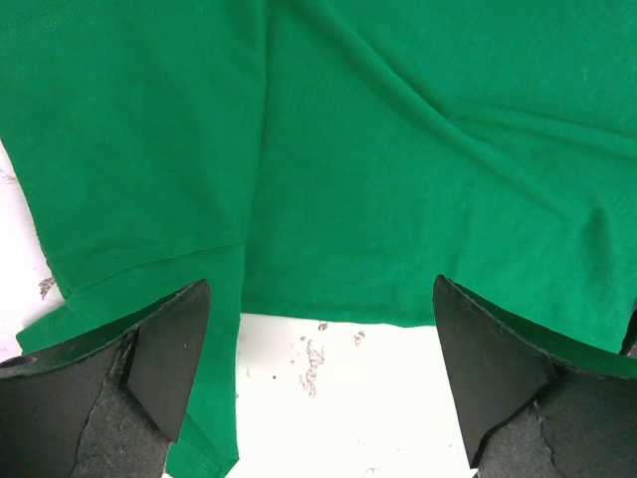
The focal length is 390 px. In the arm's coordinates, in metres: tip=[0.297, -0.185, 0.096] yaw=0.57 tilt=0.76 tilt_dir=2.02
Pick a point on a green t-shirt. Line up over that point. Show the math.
Green t-shirt: pixel (315, 158)
Where the gripper would land: (305, 254)
Offset right in the image: about 0.006 m
Offset up in the image: about 0.056 m
Image right, in the arm's axes = (cos(yaw), sin(yaw)) = (cos(0.57), sin(0.57)) = (0.842, 0.540)
Image up, in the arm's axes = (-sin(yaw), cos(yaw)) = (-0.540, 0.842)
Move = offset right * image right + offset up * image up = 0.006 * (0.842, 0.540) + 0.056 * (-0.540, 0.842) = (-0.025, 0.050) m
New position = tip + move = (0.297, -0.185) + (-0.025, 0.050) = (0.272, -0.135) m
Distance to move = sqrt((-0.025)^2 + 0.050^2) = 0.056 m
Lined up already (within 0.02 m)? 0.056 >= 0.02, so no
